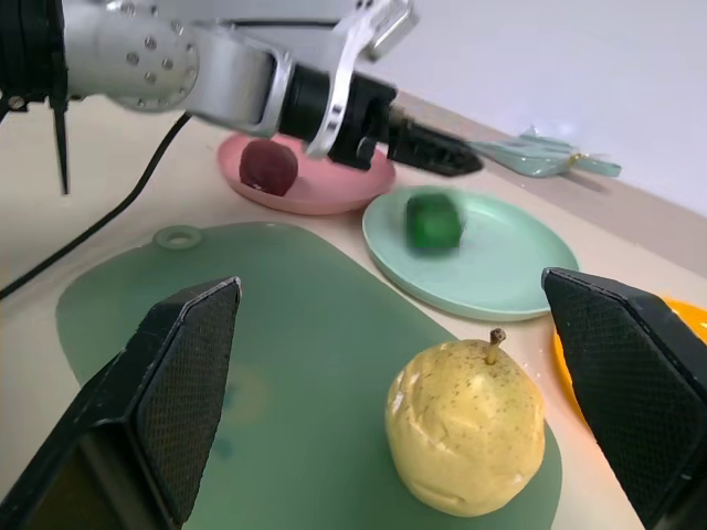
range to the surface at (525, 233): 437 mm
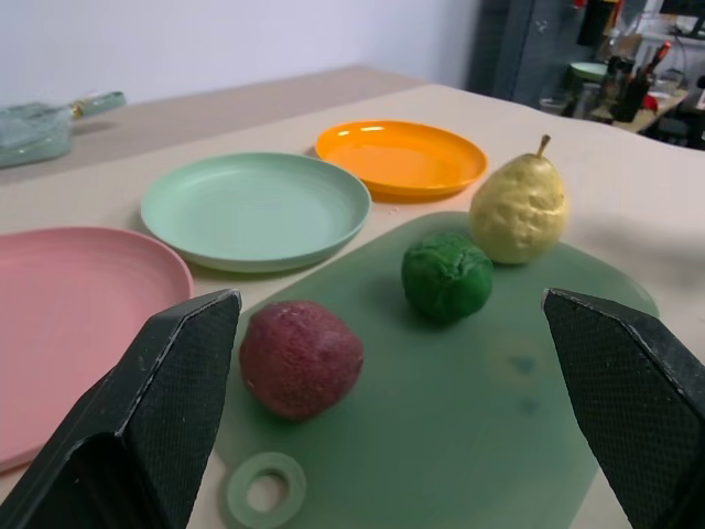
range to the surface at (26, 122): 505 mm
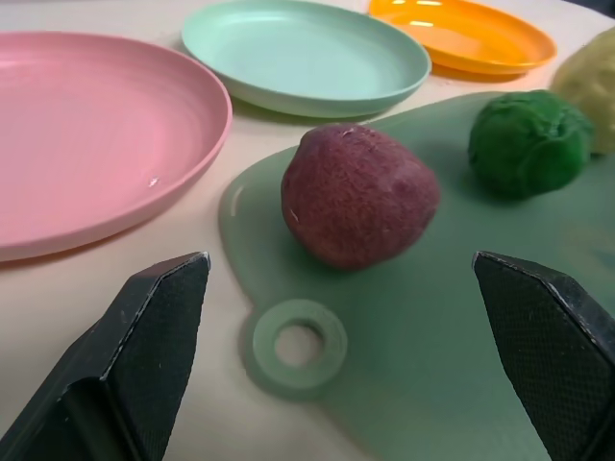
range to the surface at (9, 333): 132 mm
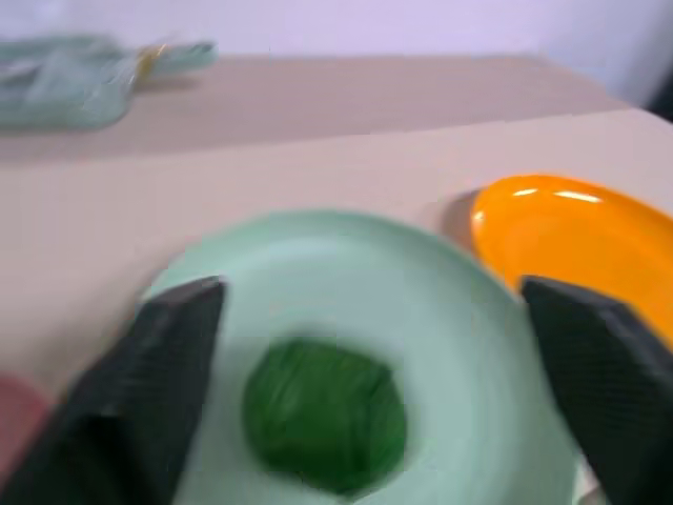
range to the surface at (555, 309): 86 mm
